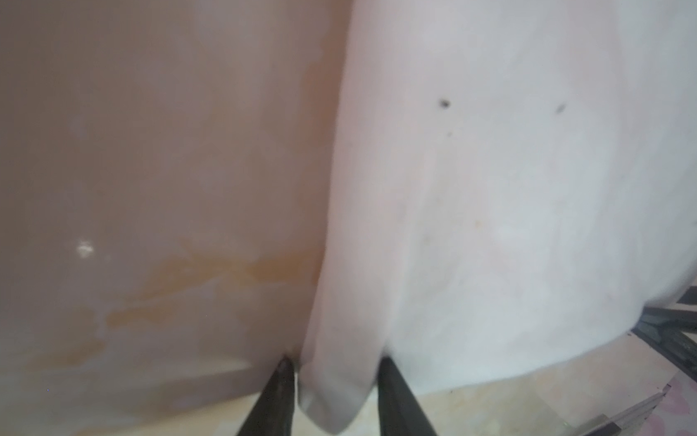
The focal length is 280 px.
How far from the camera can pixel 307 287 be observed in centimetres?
8.3

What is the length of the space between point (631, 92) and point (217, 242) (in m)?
0.110

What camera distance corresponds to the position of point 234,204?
0.209 ft

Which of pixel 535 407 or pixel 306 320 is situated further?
pixel 535 407

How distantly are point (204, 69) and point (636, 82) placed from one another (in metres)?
0.102

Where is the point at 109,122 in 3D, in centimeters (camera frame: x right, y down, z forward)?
(-4.3, -1.6, 4.8)

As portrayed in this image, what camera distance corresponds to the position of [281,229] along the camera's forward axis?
2.82 inches

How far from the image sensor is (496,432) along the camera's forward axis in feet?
0.699

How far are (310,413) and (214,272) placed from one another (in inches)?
2.48

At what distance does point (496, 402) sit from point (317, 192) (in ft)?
0.643

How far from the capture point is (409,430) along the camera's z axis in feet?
0.212

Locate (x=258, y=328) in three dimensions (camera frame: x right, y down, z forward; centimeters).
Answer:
(-2.7, 3.0, 8.1)

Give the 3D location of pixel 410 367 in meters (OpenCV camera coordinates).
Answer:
(0.024, 0.055, 0.111)

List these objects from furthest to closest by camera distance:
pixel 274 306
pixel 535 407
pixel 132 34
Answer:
1. pixel 535 407
2. pixel 274 306
3. pixel 132 34

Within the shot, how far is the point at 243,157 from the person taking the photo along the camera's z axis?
0.198ft

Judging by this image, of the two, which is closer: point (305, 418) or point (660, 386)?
point (305, 418)

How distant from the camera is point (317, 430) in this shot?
0.114 metres

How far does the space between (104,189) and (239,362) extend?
0.189 ft

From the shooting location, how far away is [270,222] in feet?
0.228

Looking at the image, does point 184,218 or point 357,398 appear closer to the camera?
point 184,218

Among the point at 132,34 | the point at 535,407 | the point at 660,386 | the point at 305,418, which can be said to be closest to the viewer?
the point at 132,34

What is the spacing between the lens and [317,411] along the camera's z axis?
9.8cm

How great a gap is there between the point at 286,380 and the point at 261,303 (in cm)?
2.4
